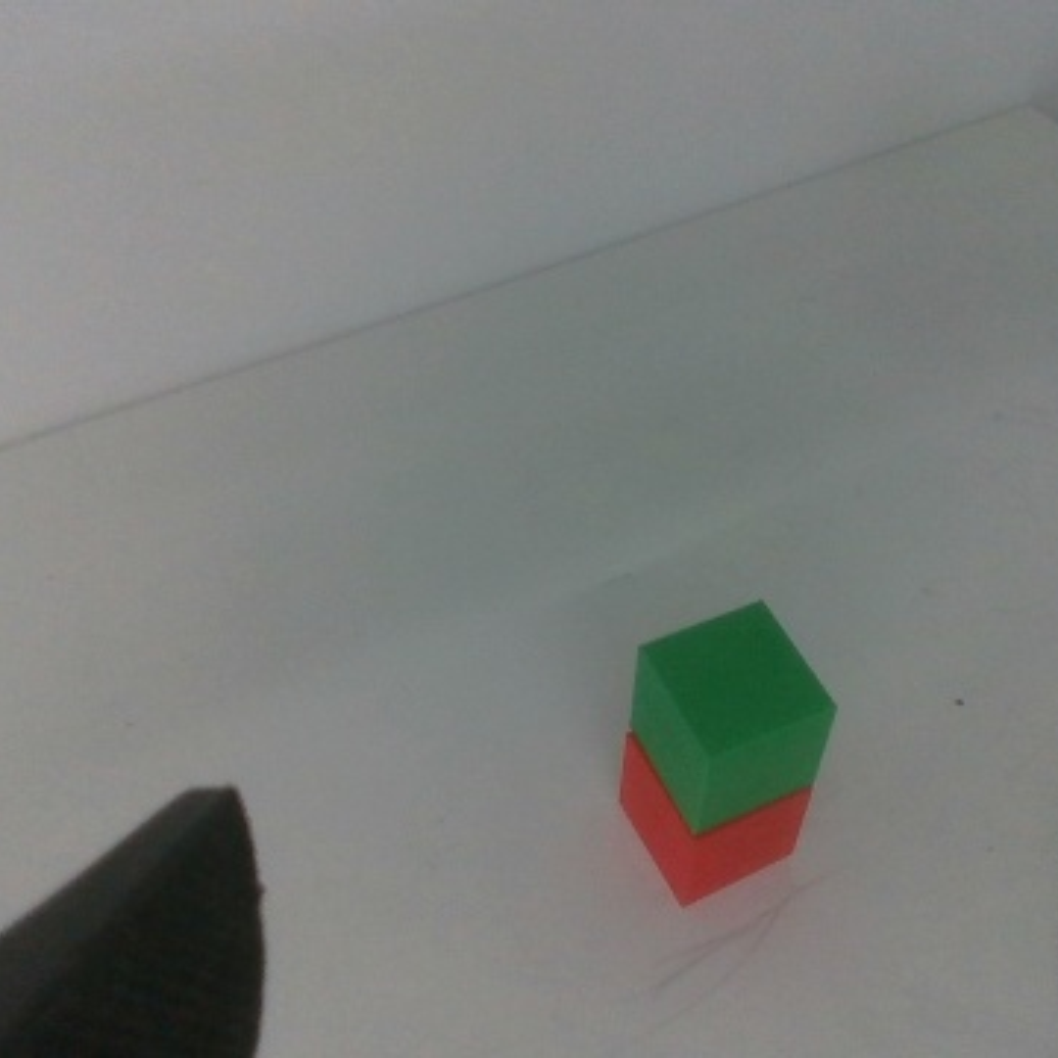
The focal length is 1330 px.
Query: Is the green cube located at column 733, row 706 too wide relative to a 3 cm gripper opening? Format: JSON
Result: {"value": true}
Query: Does the green cube located at column 733, row 706 have to move left or right to be centred horizontally in the picture? Format: JSON
Result: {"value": "left"}
